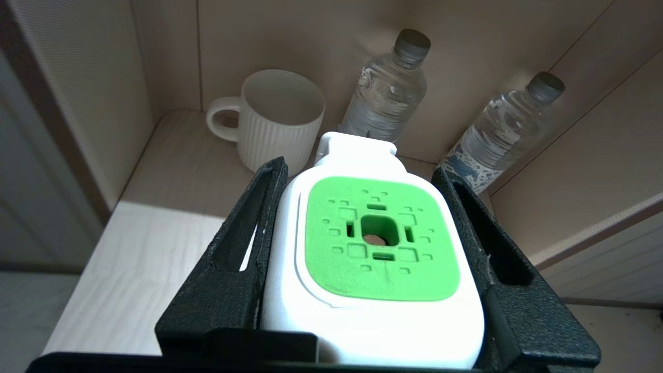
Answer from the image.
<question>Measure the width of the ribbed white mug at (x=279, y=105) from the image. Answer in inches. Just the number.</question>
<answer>4.6</answer>
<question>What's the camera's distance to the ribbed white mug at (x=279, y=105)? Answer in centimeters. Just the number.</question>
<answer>38.5</answer>
